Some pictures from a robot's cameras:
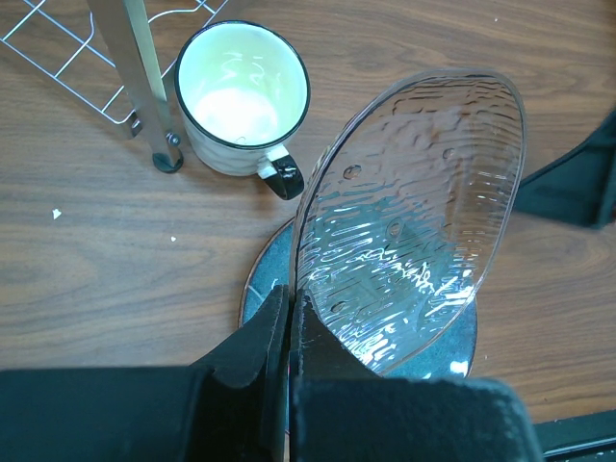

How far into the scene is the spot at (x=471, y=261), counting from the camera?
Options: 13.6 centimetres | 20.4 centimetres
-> 20.4 centimetres
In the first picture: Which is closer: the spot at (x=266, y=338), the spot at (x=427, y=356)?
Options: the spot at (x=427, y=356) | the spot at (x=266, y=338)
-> the spot at (x=266, y=338)
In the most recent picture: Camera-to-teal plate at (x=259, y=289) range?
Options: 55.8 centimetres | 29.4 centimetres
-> 29.4 centimetres
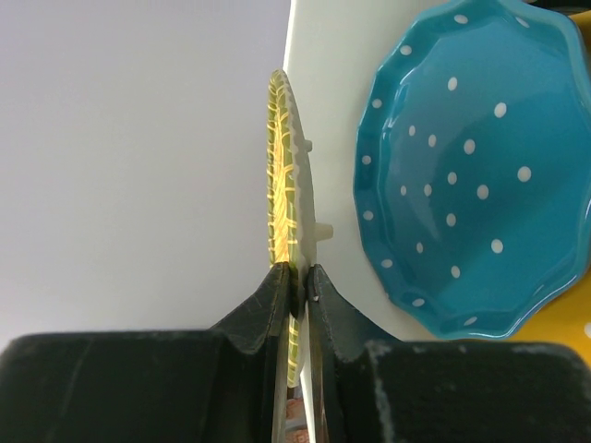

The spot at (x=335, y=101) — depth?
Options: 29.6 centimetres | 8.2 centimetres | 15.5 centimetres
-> 29.6 centimetres
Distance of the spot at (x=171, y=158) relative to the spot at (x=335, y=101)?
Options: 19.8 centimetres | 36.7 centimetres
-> 19.8 centimetres
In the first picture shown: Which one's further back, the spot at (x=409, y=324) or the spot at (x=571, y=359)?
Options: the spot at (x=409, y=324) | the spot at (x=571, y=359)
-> the spot at (x=571, y=359)
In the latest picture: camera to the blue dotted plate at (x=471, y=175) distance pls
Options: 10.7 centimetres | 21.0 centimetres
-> 21.0 centimetres
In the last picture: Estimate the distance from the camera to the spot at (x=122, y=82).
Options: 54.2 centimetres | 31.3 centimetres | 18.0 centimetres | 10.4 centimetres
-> 31.3 centimetres
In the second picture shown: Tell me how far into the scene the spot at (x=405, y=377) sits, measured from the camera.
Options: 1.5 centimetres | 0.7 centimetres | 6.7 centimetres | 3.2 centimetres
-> 3.2 centimetres
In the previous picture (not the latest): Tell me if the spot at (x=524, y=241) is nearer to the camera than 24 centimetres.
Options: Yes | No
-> No
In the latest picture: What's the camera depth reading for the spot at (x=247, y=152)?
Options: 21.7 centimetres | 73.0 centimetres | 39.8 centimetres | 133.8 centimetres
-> 39.8 centimetres
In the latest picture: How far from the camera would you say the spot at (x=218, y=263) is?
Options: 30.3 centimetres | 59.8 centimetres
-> 59.8 centimetres
